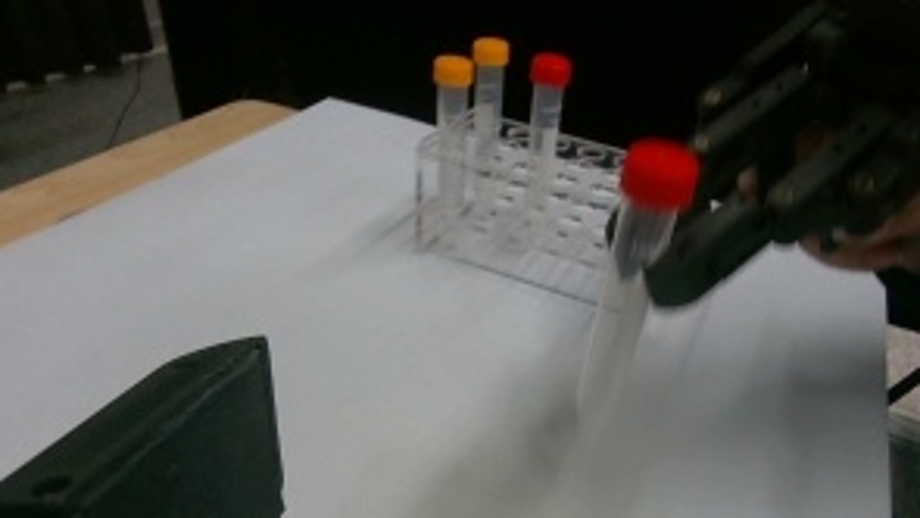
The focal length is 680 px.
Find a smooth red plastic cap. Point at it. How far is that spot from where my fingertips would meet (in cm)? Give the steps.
Where the fingertips would meet: at (598, 380), depth ≈ 11.2 cm
Smooth red plastic cap: at (662, 166), depth ≈ 18.9 cm
Ahead = object depth - fingertip depth = 18.9 - 11.2 = 7.7 cm
Right of the fingertips ≈ 2.5 cm
Down from the fingertips ≈ -5.5 cm
Distance = √(ahead² + right² + down²) = √(7.7² + 2.5² + (-5.5)²) = 9.8 cm
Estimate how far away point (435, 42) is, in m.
1.12
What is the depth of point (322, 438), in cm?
30.6
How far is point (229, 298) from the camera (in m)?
0.38
